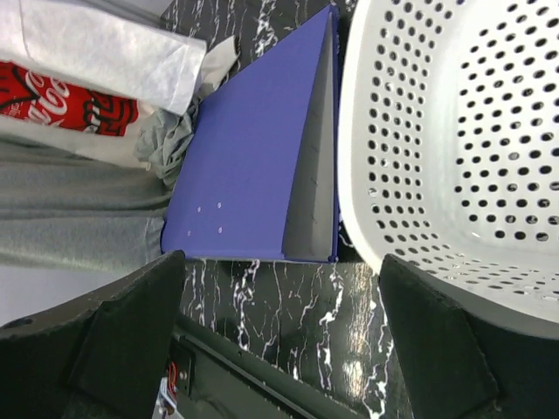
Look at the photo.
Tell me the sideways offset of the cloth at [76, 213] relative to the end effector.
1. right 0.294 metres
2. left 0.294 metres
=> 2
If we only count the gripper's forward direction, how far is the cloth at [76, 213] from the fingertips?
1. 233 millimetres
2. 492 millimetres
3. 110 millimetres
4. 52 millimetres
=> 1
